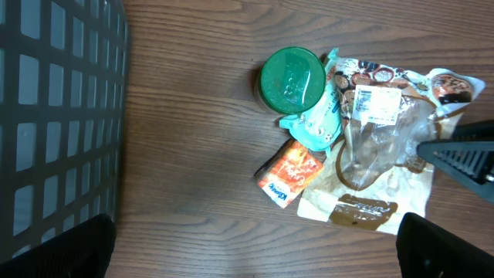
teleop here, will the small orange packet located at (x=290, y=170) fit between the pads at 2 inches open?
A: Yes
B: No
B
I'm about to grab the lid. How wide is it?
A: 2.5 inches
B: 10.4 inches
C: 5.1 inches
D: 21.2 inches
A
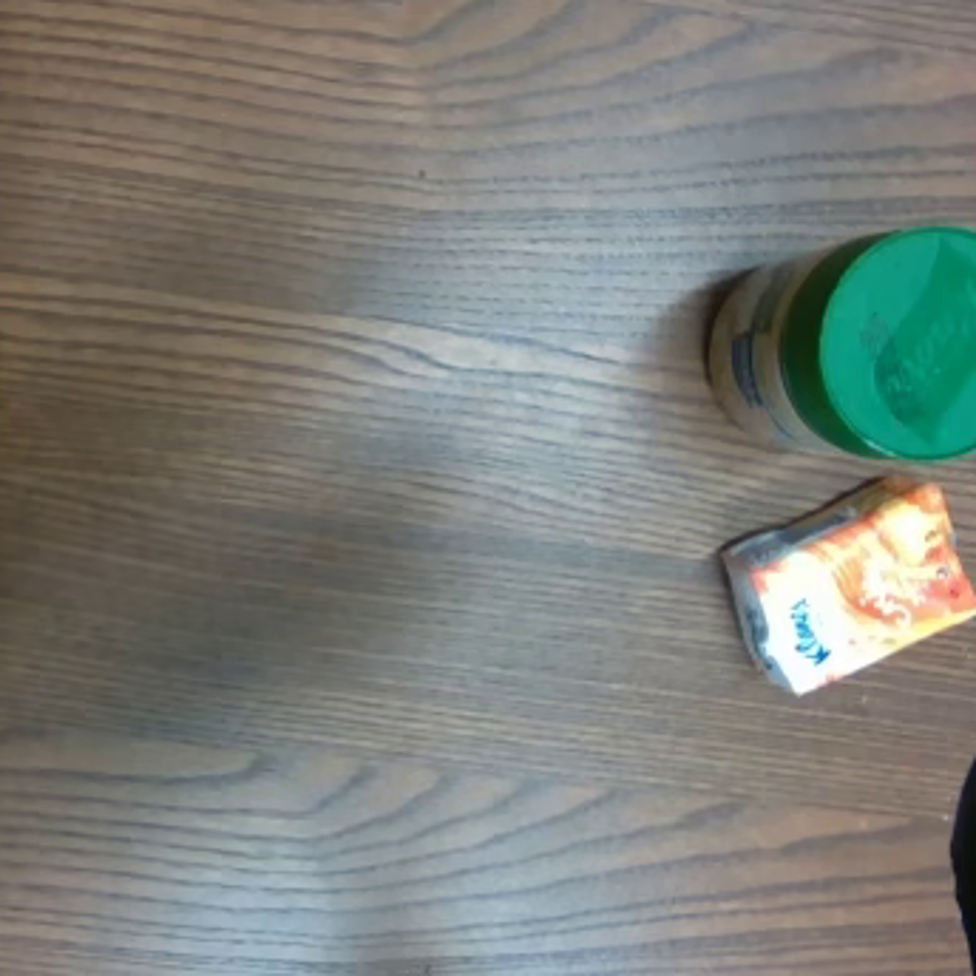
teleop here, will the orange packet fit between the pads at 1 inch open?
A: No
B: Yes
A
